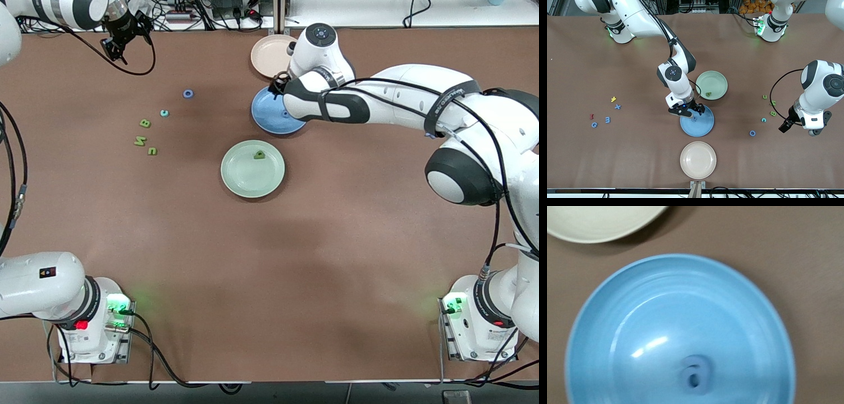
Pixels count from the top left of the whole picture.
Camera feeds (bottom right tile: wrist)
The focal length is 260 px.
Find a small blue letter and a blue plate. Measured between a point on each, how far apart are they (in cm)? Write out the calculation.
Small blue letter: pixel (695, 377), depth ≈ 23.4 cm
Blue plate: pixel (623, 324), depth ≈ 24.4 cm
Difference in the image plane ≈ 8.3 cm
Depth difference = 24.4 - 23.4 = 1.0 cm
Total distance = √(difference in the image plane² + depth difference²) = √(8.3² + 1.0²) = 8.4 cm
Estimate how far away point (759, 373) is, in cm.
21.9
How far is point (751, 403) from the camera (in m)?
0.220
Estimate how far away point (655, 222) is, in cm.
24.7
